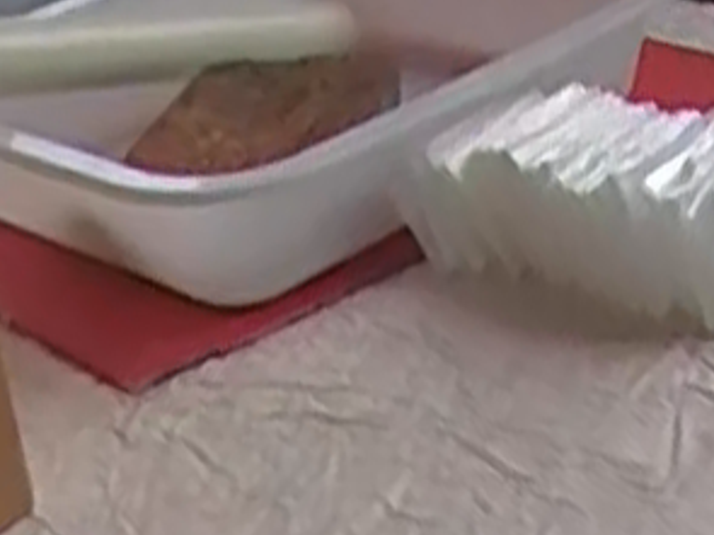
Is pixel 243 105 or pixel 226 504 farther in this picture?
pixel 243 105

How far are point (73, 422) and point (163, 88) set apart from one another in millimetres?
305

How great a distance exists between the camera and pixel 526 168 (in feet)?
2.47

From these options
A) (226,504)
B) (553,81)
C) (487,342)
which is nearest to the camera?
(226,504)

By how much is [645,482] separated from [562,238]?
155mm

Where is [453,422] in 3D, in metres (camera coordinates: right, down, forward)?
(0.039, 0.062, 0.671)

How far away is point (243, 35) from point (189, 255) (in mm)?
276

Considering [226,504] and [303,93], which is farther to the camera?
[303,93]

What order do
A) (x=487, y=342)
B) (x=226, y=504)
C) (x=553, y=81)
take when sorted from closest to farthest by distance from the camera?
1. (x=226, y=504)
2. (x=487, y=342)
3. (x=553, y=81)

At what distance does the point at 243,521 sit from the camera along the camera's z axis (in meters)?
0.62

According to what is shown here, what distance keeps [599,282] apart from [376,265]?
0.345 feet

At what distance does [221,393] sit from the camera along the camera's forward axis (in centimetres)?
70.3

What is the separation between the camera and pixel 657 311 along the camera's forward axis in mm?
731

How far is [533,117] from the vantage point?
79.4 cm

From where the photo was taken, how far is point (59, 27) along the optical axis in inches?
35.65

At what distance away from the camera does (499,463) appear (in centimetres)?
64.4

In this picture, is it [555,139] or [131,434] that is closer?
[131,434]

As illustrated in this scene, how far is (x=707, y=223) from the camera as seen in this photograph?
70.9cm

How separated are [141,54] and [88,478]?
1.152 ft

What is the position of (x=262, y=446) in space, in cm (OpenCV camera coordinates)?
(-3.8, 7.2, 66.8)

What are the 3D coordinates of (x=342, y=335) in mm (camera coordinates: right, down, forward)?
(-7, 30, 741)

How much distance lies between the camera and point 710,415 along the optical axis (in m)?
0.66

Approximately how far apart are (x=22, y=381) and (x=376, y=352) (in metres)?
0.15
